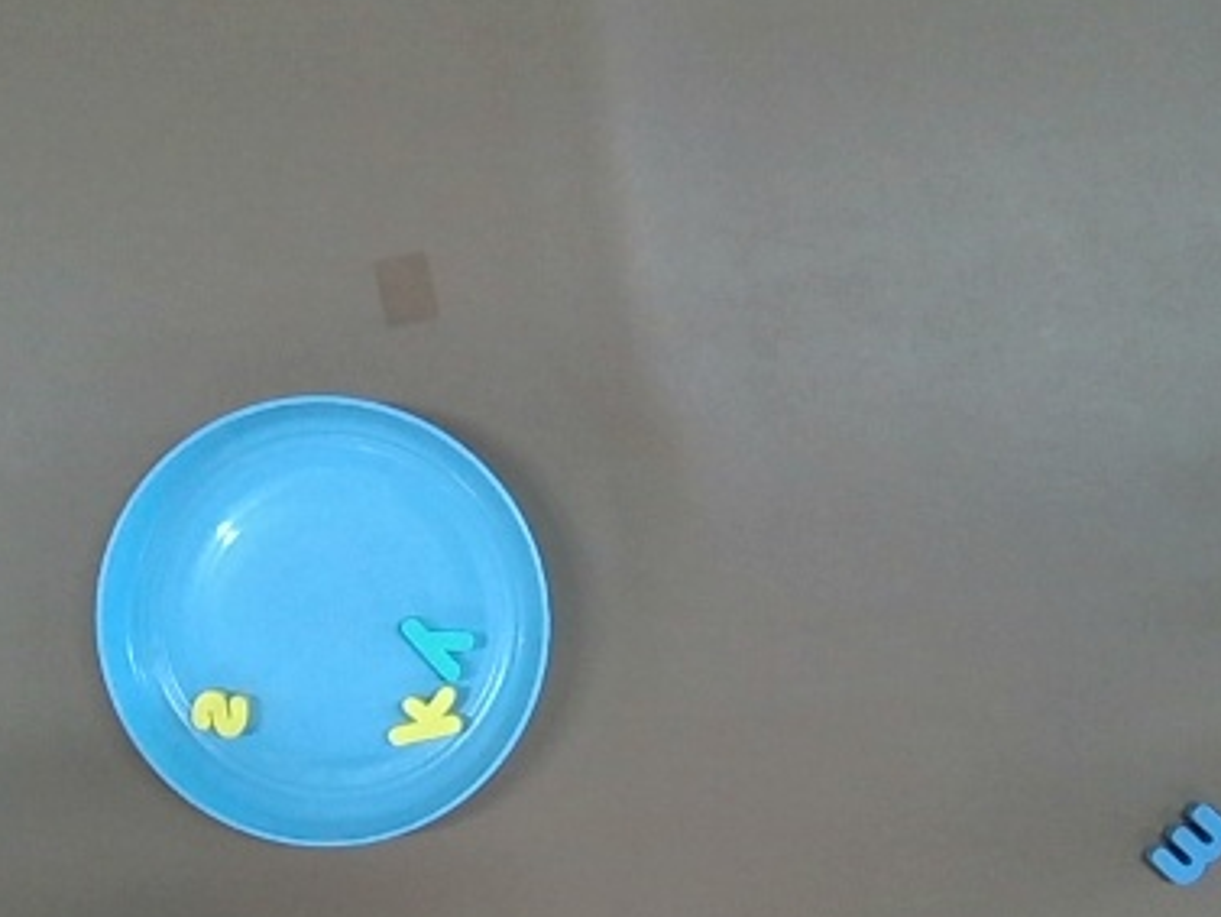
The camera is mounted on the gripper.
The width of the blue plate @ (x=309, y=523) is 8 inches.
